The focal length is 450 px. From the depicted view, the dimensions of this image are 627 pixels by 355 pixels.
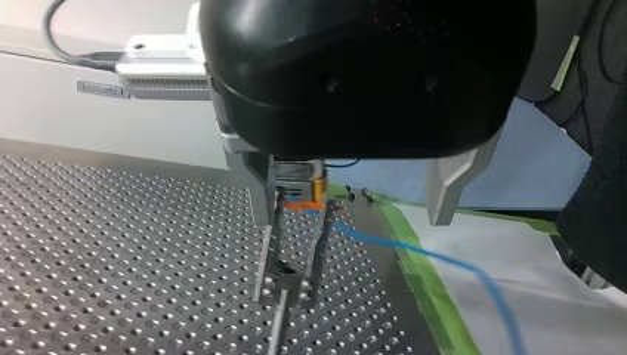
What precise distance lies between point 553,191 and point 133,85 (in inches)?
31.00

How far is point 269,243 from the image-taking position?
21.8 centimetres

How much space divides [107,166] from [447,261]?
18.20 inches

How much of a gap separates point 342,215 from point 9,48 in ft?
2.868

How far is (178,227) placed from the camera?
0.498 metres

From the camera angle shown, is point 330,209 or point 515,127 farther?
point 515,127

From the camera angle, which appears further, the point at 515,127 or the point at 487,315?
the point at 515,127

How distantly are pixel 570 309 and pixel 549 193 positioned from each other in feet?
1.101

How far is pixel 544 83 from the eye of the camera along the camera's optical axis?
3.622 feet

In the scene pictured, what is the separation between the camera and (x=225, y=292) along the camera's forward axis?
16.00 inches

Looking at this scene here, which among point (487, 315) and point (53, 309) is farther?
point (487, 315)

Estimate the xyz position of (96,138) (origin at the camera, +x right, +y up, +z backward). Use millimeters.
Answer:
(-536, 129, -1090)

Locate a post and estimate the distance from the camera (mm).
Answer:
(277,329), 241 mm

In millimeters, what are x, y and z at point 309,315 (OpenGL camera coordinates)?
(-8, -110, -399)

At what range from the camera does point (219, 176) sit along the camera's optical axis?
654 millimetres

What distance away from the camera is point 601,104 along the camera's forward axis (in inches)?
37.43

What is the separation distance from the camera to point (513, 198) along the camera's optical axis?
80.5 cm

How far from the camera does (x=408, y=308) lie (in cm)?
44.3
